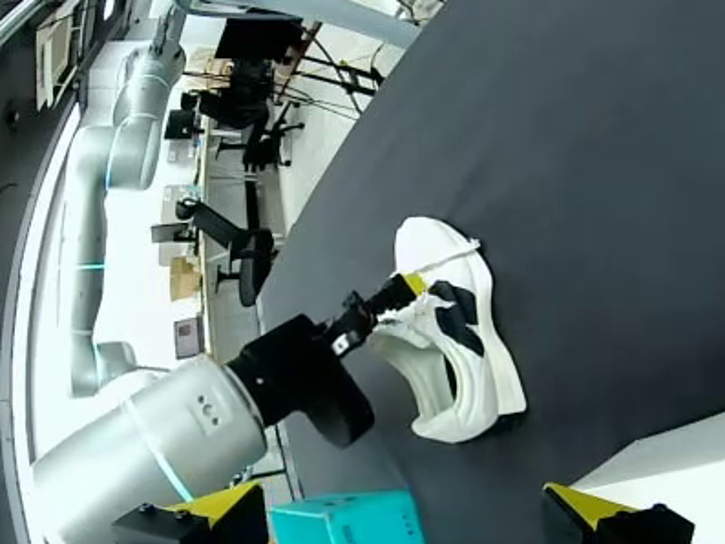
### Do you think the surface at column 362, row 50 or the surface at column 517, row 269 is closer to the camera? Tell me briefly.
Pretty sure it's the surface at column 517, row 269.

### Compare the depth of the shoe at pixel column 462, row 338 and the surface at column 391, row 260. Which is farther? Tell me briefly.
The surface at column 391, row 260 is further away.

### is the surface at column 448, row 466 nearer to camera compared to the surface at column 612, row 94
nope

### The surface at column 439, row 24 vs the surface at column 625, row 156: is the first one farther from the camera?
yep

### The surface at column 391, row 260 from the shoe at pixel column 462, row 338, distance? I need it in millimetres. No need to be exact. Tell me briefly.
Around 249 millimetres, point to point.

